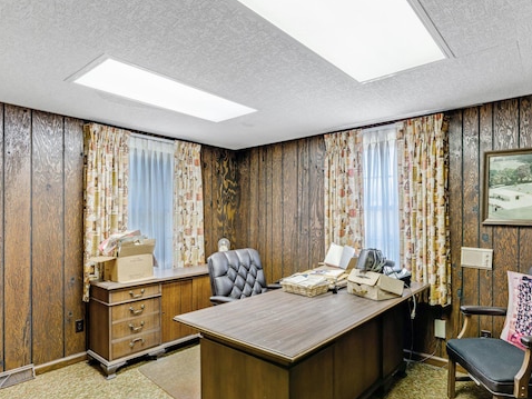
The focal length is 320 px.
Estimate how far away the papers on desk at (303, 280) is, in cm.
278.9
